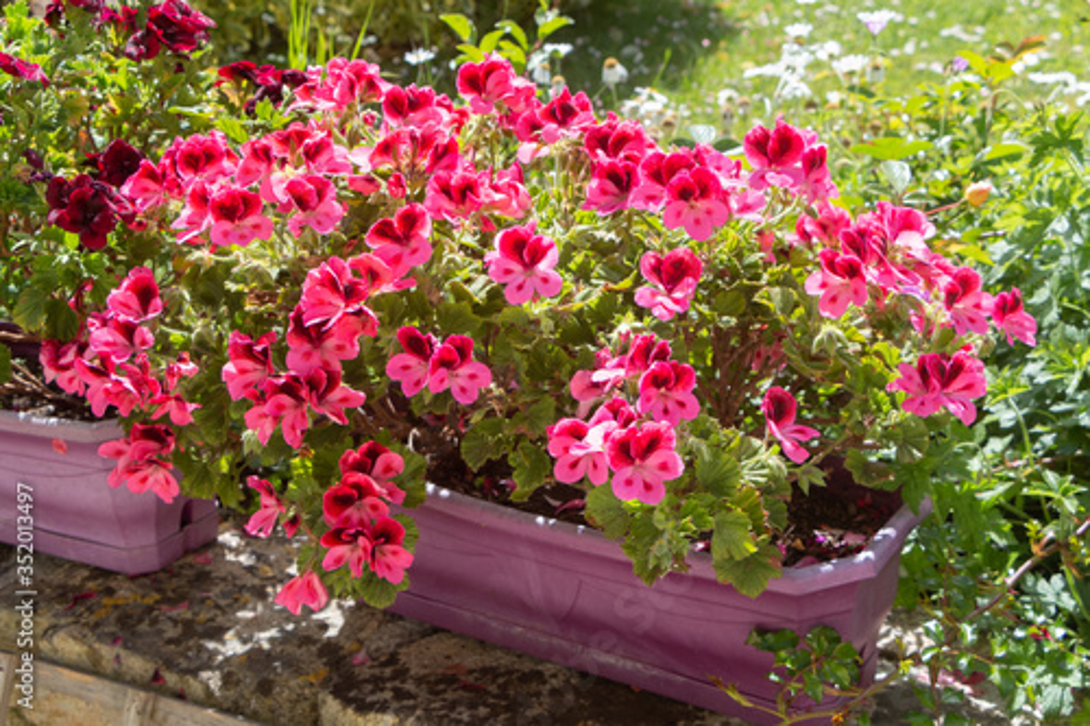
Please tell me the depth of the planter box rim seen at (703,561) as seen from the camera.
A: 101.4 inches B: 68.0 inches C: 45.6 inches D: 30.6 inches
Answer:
C
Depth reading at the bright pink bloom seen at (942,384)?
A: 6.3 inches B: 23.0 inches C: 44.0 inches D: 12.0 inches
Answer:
C
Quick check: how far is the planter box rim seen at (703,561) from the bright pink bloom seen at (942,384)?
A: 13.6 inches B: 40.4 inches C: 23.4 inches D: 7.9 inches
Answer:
D
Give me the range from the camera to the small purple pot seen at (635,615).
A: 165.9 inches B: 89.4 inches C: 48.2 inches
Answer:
C
